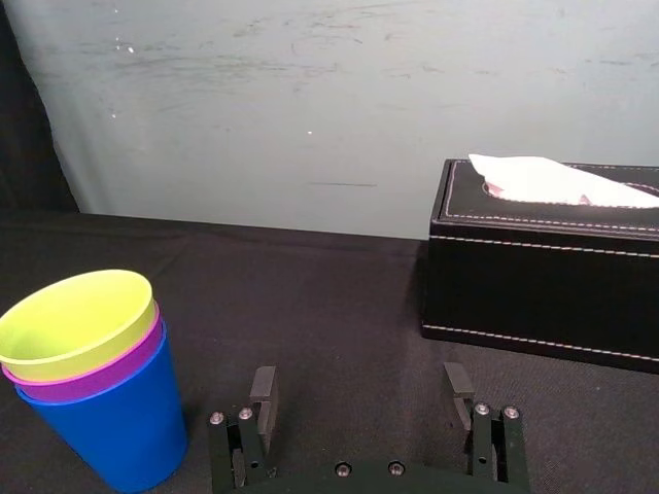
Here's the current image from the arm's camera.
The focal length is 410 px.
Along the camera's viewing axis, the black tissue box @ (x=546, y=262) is 24 centimetres out.
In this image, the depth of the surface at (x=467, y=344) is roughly 29 centimetres.
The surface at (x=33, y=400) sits 16 centimetres from the camera.
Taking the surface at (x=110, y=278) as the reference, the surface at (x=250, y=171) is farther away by 54 centimetres.
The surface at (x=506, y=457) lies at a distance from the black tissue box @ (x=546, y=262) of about 14 centimetres.
